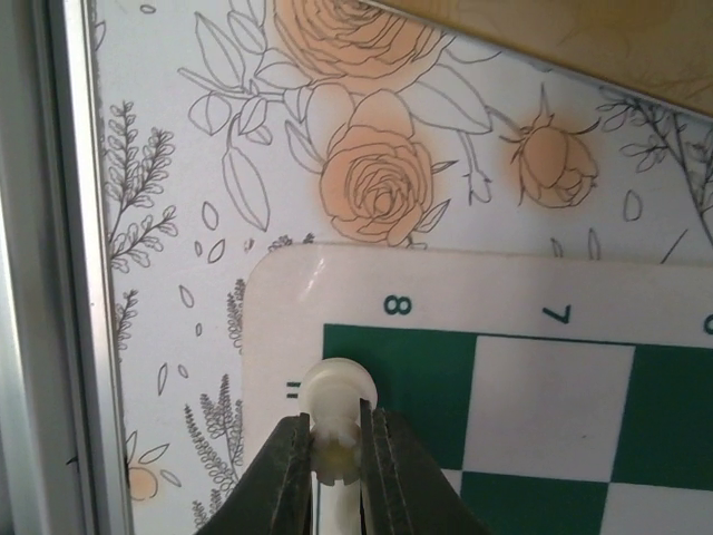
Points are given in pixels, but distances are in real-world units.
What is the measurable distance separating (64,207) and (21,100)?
2.7 cm

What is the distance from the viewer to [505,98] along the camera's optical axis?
0.106m

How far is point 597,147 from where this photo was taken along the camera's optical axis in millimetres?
108

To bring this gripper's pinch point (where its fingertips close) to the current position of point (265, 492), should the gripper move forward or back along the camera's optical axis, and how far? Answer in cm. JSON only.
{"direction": "back", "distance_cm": 3.2}

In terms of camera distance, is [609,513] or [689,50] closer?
[689,50]

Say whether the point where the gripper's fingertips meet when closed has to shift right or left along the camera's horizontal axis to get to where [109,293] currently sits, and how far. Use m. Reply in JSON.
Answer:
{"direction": "left", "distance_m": 0.060}

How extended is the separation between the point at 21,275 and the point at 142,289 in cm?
3.1

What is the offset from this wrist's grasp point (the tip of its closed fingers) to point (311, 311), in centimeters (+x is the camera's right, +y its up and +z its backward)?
(-0.8, 2.4, -2.1)

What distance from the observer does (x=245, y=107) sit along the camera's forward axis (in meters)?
0.108

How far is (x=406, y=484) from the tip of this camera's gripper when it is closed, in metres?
0.032

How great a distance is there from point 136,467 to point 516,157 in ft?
0.415

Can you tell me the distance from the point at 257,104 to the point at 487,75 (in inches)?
2.01

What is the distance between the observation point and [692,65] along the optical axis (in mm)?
103

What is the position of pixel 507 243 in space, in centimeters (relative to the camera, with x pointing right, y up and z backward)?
(3.5, 0.6, -11.3)

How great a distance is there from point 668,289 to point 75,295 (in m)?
0.146

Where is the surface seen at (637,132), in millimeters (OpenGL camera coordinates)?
(61, 30, -107)

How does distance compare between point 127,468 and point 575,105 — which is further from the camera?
point 127,468

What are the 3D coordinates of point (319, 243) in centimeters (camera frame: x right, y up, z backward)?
(-0.9, 0.6, -11.2)

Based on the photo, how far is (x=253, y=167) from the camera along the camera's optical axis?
0.363 ft

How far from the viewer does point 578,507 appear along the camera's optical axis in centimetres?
12.4

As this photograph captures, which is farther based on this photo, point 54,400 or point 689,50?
point 54,400

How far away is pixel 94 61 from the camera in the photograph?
0.107m

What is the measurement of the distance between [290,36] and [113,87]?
0.141 ft

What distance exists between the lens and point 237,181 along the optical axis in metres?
0.111

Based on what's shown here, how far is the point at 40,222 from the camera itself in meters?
0.116
